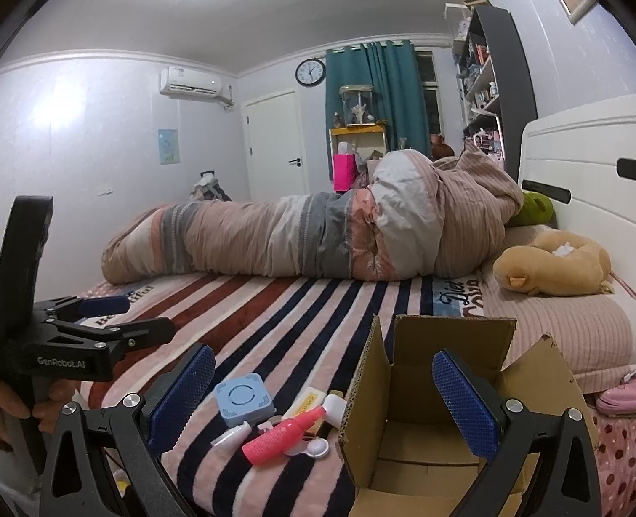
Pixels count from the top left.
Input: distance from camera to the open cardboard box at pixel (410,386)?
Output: 26.4 centimetres
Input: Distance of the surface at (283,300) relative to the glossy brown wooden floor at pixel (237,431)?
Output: not in frame
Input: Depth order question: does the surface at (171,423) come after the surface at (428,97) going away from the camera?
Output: no
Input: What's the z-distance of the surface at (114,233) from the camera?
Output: 181.5 centimetres
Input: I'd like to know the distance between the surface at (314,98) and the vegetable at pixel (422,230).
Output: not found
